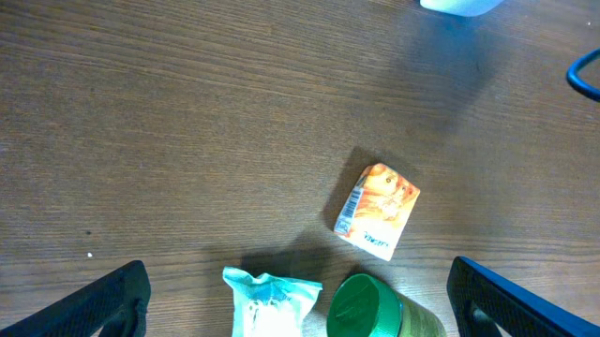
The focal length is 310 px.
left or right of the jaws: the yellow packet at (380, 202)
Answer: right
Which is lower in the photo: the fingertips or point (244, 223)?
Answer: the fingertips
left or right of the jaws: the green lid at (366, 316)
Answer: right
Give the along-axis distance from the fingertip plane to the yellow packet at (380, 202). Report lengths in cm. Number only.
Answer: 16.1
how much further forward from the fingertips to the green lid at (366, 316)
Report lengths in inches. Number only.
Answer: 3.6
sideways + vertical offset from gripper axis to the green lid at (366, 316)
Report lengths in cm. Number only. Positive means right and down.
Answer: [5.2, 13.7]
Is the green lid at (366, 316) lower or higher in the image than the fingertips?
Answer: lower
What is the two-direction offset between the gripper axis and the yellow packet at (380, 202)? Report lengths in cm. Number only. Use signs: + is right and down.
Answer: [7.2, 7.5]
